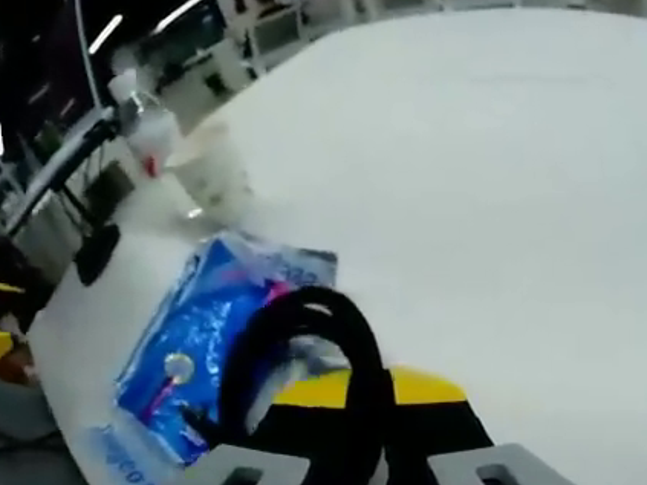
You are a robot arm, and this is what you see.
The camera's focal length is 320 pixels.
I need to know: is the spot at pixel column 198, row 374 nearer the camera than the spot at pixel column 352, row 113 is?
Yes.
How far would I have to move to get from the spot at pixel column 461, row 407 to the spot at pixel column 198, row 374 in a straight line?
15.1 cm.
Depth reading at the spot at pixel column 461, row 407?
7.4 cm.
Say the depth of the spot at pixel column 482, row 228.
19.5 cm.
